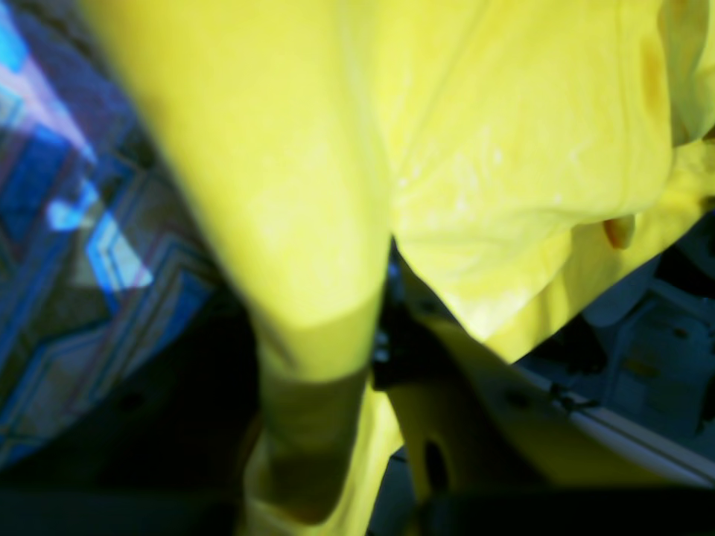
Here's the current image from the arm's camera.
depth at the spot at pixel (68, 182):
7.9 cm.
real distance the spot at pixel (638, 369) to the spot at pixel (178, 228):
218.5 cm.
depth reading for the spot at pixel (638, 369):
181.9 cm.
the spot at pixel (45, 231) camera range:
7.9 cm.
less depth (the spot at pixel (178, 228) vs the spot at pixel (33, 165)):
The spot at pixel (33, 165).
the spot at pixel (471, 463) distance from lens:
6.7 cm.
